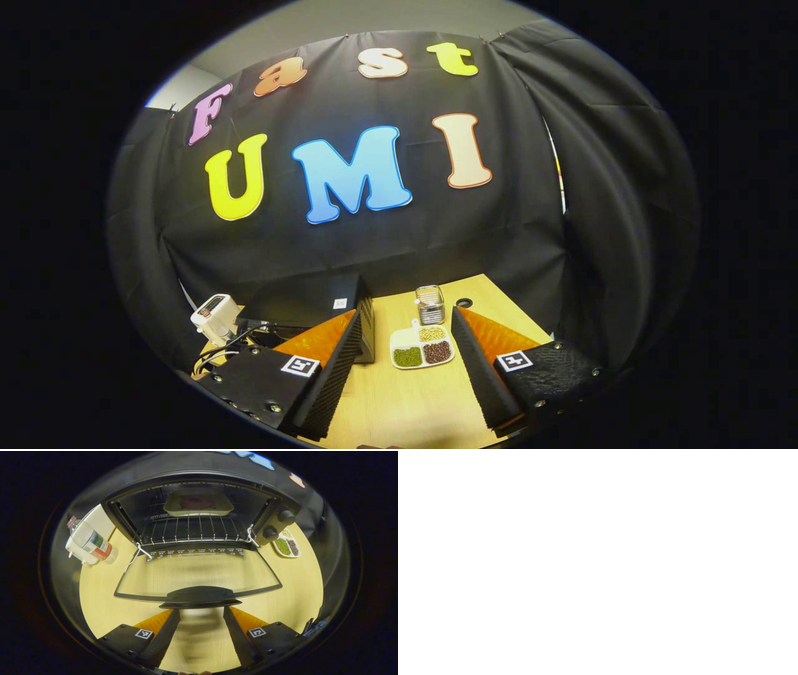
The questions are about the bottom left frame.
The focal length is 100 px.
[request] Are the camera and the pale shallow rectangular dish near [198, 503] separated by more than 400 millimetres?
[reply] No.
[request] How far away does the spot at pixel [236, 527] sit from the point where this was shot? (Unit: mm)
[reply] 189
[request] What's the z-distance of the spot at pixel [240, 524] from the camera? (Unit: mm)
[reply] 189
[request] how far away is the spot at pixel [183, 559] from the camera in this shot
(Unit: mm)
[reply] 212
